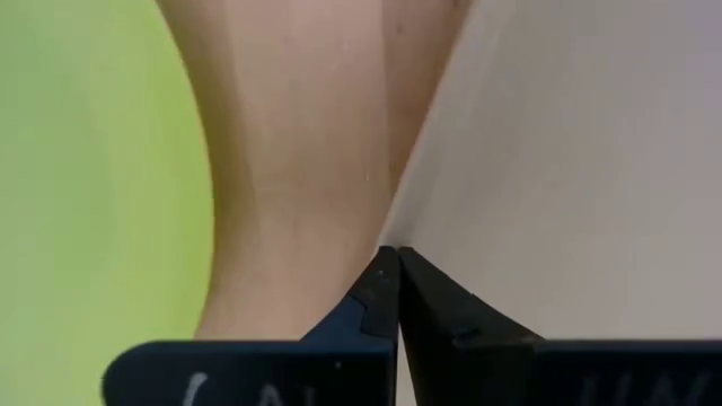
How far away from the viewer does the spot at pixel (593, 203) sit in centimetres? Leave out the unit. 11.0
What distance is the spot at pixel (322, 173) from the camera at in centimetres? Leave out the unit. 10.3
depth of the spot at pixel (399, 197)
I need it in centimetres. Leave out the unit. 10.8
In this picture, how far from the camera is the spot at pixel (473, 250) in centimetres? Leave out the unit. 11.5
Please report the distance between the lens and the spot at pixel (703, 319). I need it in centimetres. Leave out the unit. 12.6
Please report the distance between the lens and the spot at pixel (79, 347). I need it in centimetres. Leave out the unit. 11.8
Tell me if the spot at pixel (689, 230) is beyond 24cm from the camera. No.
